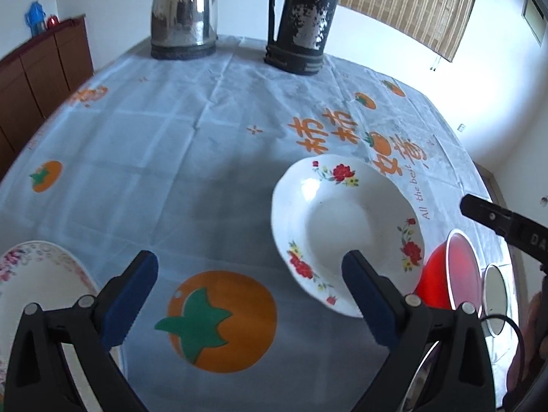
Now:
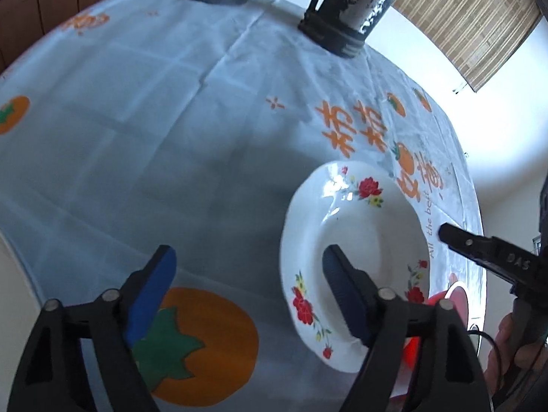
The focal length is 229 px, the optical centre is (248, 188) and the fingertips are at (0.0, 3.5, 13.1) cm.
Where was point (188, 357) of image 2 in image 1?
[220, 326]
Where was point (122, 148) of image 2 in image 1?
[146, 185]
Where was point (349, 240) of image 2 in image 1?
[336, 216]
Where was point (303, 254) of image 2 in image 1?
[295, 231]
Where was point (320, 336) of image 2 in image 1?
[322, 288]
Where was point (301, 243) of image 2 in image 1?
[292, 224]
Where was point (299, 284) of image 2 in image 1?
[293, 249]
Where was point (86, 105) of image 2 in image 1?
[111, 160]
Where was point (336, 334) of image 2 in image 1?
[338, 288]
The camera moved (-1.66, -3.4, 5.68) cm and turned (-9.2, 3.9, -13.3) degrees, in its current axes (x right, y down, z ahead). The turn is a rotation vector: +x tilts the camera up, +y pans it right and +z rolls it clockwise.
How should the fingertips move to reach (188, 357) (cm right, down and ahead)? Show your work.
In image 1: (220, 326)
Lens distortion: too large to triangulate
Depth by eye ≈ 11.4 cm
Right of the camera ≈ -3.9 cm
Down from the camera ≈ 10.9 cm
From the fingertips = (right, down, depth) - fingertips = (-3.9, 10.9, 11.4) - (0.0, 3.5, 13.1) = (-3.9, 7.4, -1.7) cm
Between the fingers? no
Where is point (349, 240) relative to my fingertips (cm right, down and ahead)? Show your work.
In image 1: (336, 216)
Lens distortion: small
Corrected for the turn = (336, 216) rotated by (9.2, -3.9, 13.3) degrees = (313, 196)
Disparity in y = 196 - 240 = -44 px
Pixels from centre = 196 - 188 = 8 px
Depth = (focal length · move down - pixels from centre · move ahead) / disparity = (229 · (-3.4) - 8 · 5.68) / (-44) = (-778.6 - 45.44) / (-44) = -824.04 / (-44) = 18.7 cm
Right of the camera ≈ 9.0 cm
Down from the camera ≈ 4.7 cm
From the fingertips = (right, down, depth) - fingertips = (9.0, 4.7, 18.7) - (0.0, 3.5, 13.1) = (9.0, 1.2, 5.6) cm
Between the fingers? no
